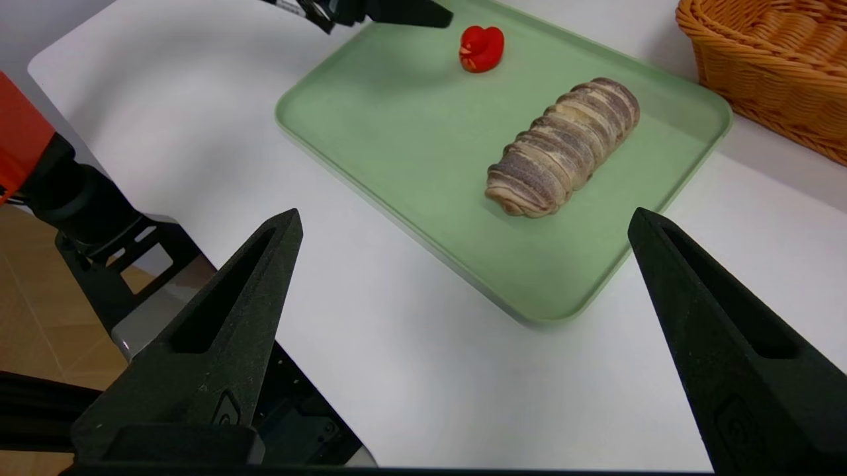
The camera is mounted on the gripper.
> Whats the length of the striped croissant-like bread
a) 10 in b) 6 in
b)
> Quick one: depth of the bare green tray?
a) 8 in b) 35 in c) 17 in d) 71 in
c)
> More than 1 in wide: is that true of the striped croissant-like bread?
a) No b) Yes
b)
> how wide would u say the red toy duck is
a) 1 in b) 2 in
b)
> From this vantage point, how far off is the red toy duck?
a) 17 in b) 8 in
a)
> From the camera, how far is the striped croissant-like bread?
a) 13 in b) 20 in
a)
